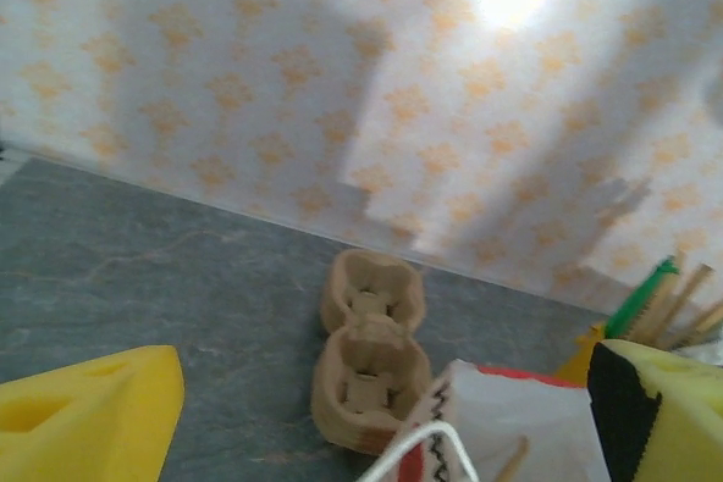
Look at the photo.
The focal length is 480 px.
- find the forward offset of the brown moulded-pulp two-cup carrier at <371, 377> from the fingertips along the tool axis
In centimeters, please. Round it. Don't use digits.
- twenty-nine centimetres
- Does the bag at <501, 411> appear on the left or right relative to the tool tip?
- right
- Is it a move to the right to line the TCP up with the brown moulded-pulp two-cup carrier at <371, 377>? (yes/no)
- no
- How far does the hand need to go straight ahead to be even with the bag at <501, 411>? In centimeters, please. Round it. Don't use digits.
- fifteen centimetres
